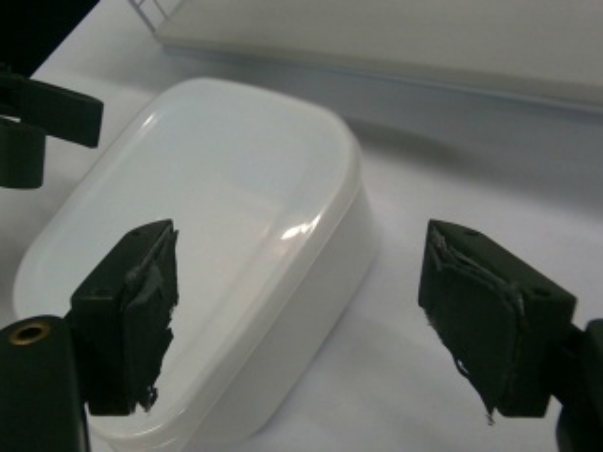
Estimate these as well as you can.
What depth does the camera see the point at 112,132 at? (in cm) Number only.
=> 29.4
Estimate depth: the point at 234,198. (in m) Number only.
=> 0.137
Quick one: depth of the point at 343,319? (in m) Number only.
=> 0.170
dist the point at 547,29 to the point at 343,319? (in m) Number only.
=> 0.152
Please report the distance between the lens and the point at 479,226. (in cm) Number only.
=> 16.9
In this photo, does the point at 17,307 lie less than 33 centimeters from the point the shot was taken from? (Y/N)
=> Y.
